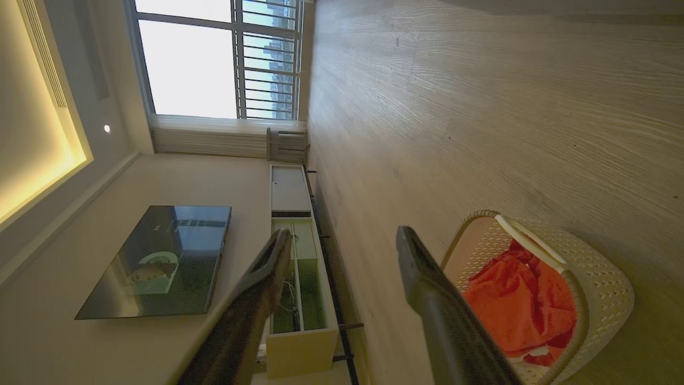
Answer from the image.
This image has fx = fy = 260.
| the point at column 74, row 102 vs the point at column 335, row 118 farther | the point at column 74, row 102 |
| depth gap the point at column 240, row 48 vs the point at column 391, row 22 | 8.6 ft |
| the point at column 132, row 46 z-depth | 11.0 ft |
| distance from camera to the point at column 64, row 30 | 8.8 ft |
